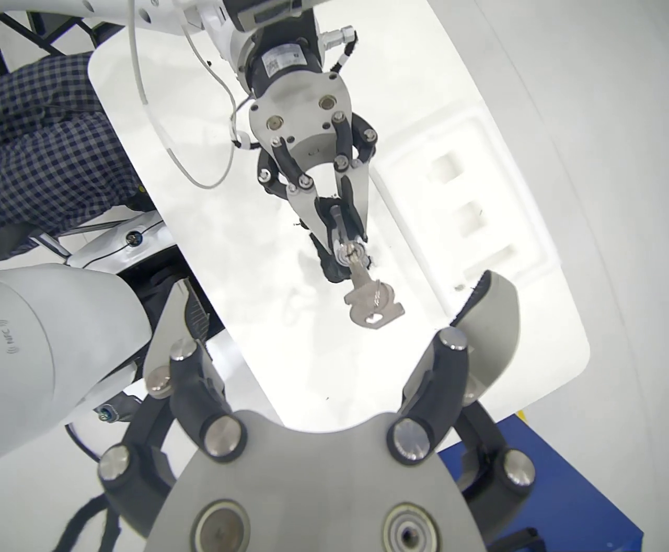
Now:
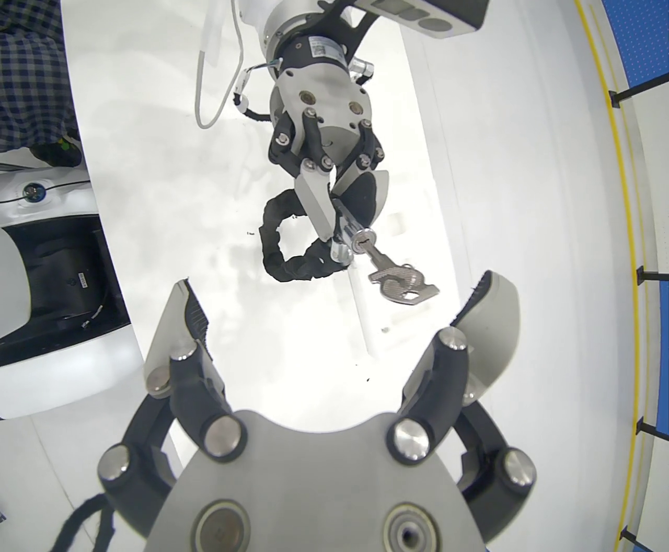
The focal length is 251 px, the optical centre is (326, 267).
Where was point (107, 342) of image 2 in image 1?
[220, 342]
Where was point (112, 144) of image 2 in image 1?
[167, 183]
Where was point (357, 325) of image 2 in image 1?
[427, 289]
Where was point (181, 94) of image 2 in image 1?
[204, 117]
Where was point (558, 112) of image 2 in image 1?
out of view
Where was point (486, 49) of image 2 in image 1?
out of view
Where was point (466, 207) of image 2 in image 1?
[549, 118]
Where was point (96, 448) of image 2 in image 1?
hidden
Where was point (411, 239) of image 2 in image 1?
[469, 179]
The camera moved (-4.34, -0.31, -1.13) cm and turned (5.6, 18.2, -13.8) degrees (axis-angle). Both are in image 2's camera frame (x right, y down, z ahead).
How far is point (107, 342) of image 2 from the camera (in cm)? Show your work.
Same point in image 1: (220, 342)
Lens distortion: too large to triangulate
Estimated depth ≈ 57.0 cm
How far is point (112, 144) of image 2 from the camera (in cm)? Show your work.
Same point in image 1: (167, 183)
Lens distortion: too large to triangulate
Estimated depth ≈ 35.8 cm
